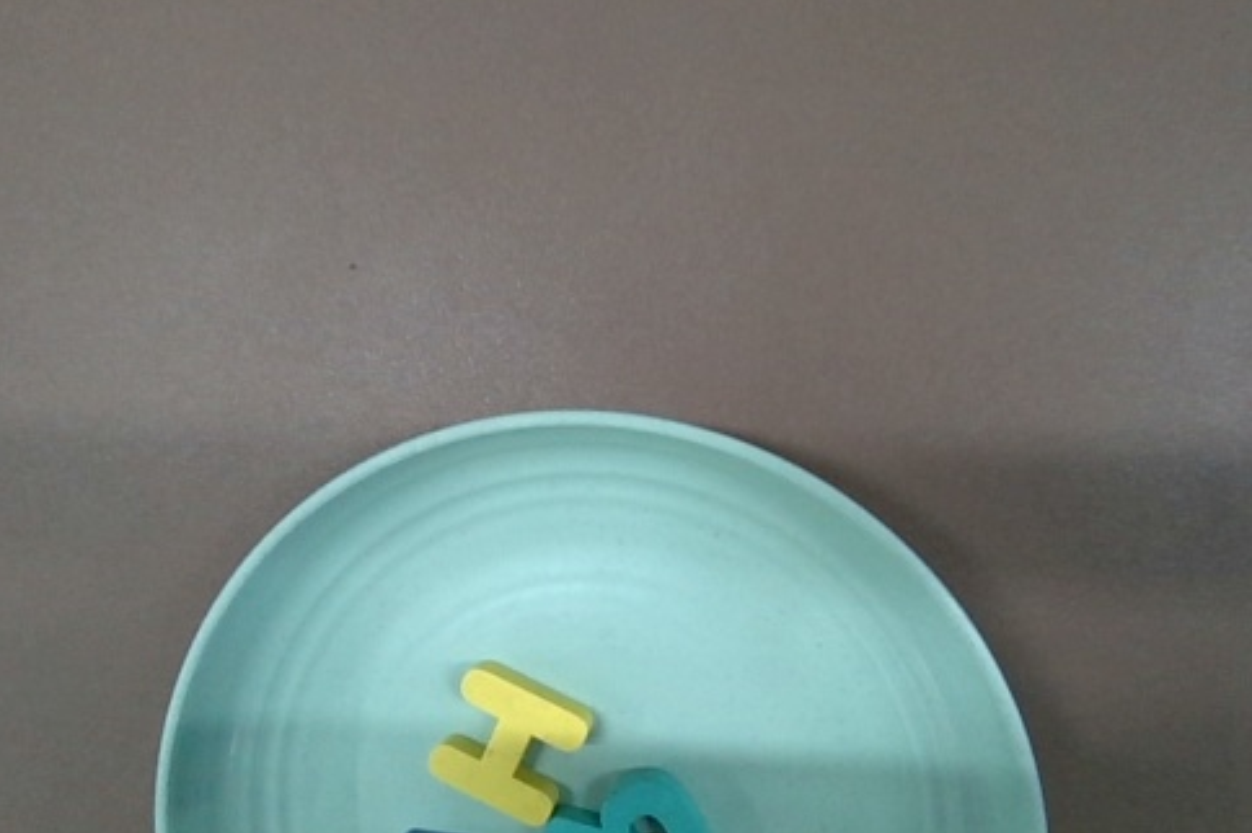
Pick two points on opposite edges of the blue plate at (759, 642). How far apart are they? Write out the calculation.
Physical span ≈ 19.5 cm
Edge pixels: (159, 779), (1036, 779)
Span in pixels = 1036 − 159 = 877 px
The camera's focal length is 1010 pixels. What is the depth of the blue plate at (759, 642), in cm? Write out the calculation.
Distance = focal length × physical span / span in pixels = 1010 × 19.5 / 877 = 22.5 cm
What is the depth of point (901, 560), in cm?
20.3
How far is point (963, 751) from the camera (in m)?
0.216
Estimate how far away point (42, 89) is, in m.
0.247
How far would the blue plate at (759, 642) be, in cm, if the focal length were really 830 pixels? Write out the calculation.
Distance = focal length × physical span / span in pixels = 830 × 19.5 / 877 = 18.5 cm
